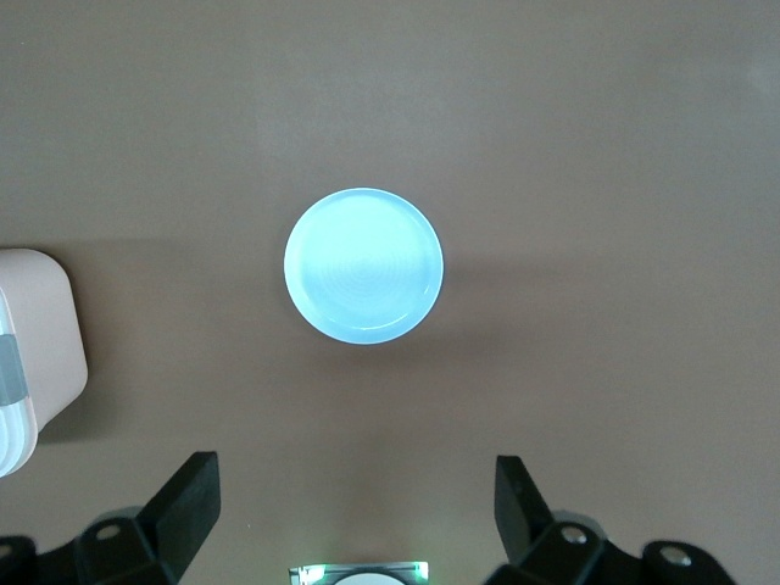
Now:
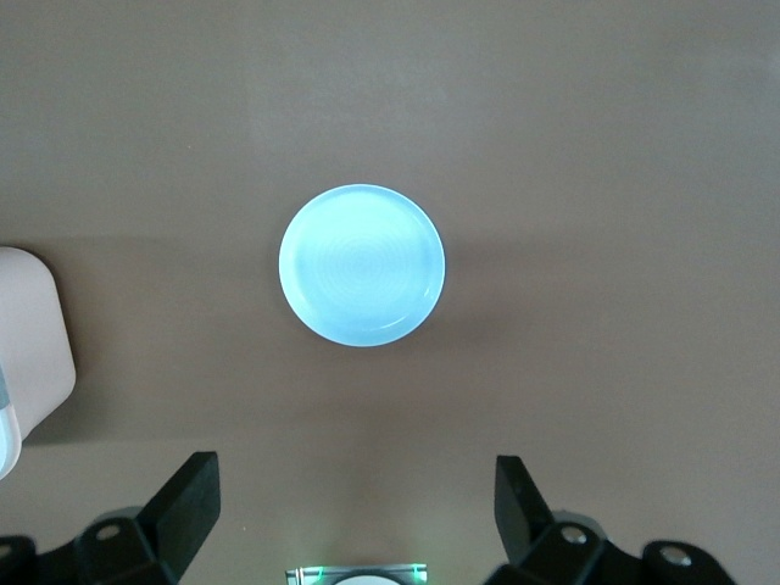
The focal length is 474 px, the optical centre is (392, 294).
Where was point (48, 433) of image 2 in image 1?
[59, 429]
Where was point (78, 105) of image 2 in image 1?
[96, 115]
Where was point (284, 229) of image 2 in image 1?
[289, 232]
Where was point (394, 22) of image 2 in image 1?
[393, 35]
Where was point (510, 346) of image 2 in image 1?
[507, 345]
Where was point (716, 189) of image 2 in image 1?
[703, 191]
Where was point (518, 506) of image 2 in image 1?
on the gripper
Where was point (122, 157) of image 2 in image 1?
[136, 164]
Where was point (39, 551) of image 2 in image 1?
on the gripper
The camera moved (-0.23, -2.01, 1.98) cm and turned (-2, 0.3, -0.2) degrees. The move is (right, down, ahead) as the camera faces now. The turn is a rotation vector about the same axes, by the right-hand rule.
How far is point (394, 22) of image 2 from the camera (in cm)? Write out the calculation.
In image 1: (393, 35)
Lens distortion: small
With the camera's turn undone = (393, 35) rotated by (2, -0.3, 0.2) degrees = (391, 13)
Shift in y = 13 - 22 = -9 px, too small to triangulate
Depth: about 47.5 cm
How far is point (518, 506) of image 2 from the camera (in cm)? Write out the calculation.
In image 1: it moves with the camera, so can't triangulate
Depth: about 11.9 cm
